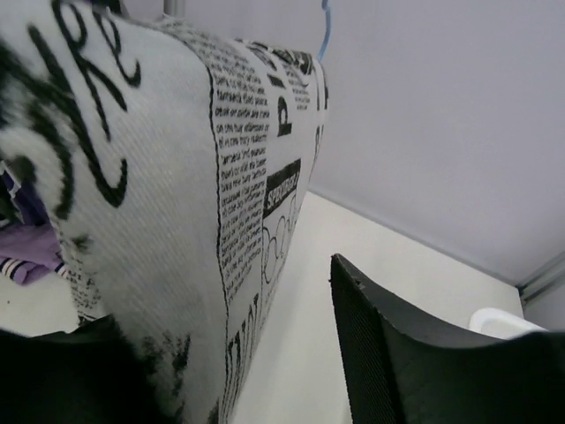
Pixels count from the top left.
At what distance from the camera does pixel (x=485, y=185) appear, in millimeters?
556 millimeters

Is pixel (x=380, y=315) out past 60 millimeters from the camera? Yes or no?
yes

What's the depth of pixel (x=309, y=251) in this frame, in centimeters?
54.0 centimeters

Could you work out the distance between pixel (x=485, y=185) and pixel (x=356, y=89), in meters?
0.261 meters

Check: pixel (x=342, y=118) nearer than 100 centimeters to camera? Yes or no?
yes

